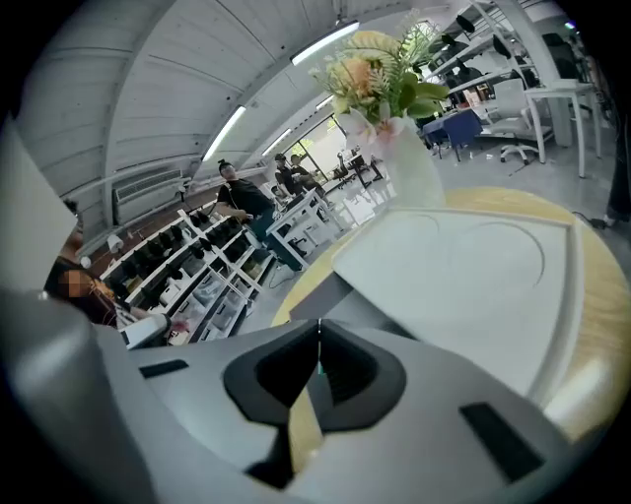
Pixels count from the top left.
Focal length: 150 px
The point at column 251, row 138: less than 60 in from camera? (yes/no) No.
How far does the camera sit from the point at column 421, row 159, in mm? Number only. 169
